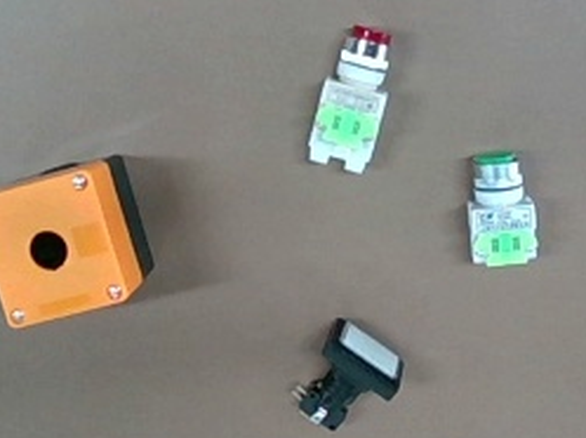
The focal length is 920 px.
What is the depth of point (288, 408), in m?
0.58
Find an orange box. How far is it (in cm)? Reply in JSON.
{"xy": [62, 234], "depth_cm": 50.0}
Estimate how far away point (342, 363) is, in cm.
53.5
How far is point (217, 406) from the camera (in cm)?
57.8
